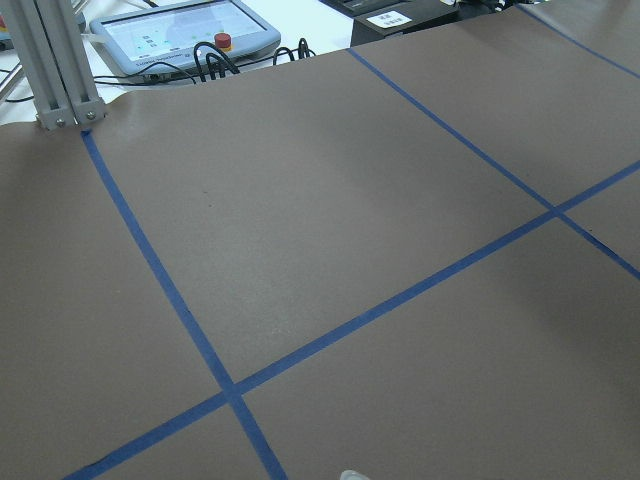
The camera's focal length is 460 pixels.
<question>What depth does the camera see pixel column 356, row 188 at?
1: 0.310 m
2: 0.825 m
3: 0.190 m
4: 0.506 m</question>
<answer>4</answer>
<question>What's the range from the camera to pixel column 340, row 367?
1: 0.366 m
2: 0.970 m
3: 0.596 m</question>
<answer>1</answer>
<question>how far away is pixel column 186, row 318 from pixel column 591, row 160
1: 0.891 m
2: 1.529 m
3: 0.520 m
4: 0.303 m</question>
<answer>3</answer>
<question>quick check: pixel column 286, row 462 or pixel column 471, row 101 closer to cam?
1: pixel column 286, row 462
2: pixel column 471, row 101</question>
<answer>1</answer>
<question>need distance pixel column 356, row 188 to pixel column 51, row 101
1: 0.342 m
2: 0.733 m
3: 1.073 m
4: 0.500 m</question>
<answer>1</answer>
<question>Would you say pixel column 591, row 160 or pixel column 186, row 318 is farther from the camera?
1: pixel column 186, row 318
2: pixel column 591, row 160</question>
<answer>2</answer>
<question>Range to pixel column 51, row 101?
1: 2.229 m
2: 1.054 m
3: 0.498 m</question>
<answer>3</answer>
